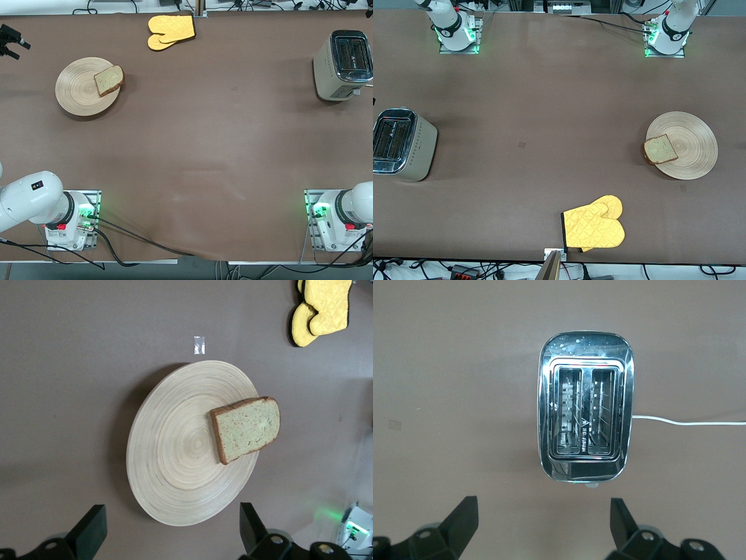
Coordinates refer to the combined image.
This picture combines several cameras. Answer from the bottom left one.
- How far past the fingertips, in the pointing direction, is the bread near x=246, y=428? In centimeters, please. Tell me briefly.
- 28.4 centimeters.
- The bread near x=246, y=428 sideways from the fingers: how far? In centimeters, please. Tell me briefly.
- Just about 12.4 centimeters to the right.
- Would you say the end effector should go up or down, in its camera view, to point directly at the bread near x=246, y=428? Tell me briefly.
- Up, in the image.
- What is the current distance between the fingertips and the plate near x=174, y=455? In centimeters, please. Tell me briefly.
- Approximately 23.8 centimeters.
